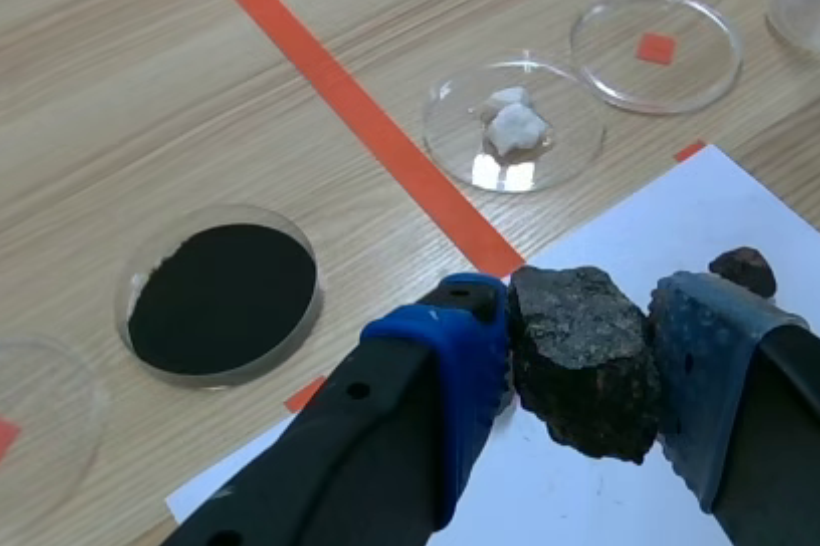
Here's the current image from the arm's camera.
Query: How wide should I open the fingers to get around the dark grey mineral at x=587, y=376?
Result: Around 2 cm, I'd say.
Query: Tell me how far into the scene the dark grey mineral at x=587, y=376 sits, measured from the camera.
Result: It's roughly 12 cm from the lens.
